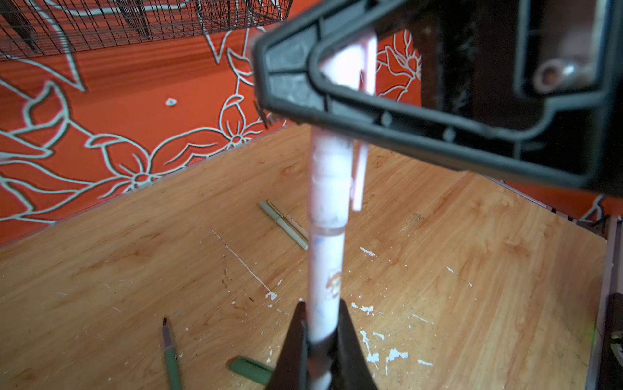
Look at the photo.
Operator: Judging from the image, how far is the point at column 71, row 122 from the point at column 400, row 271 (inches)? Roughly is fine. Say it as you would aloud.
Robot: twenty-four inches
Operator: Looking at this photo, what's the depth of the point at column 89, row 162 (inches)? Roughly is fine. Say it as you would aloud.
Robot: seventeen inches
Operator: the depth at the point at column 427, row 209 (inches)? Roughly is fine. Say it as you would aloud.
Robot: eighteen inches
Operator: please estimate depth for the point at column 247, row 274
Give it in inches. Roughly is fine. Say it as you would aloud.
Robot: fourteen inches
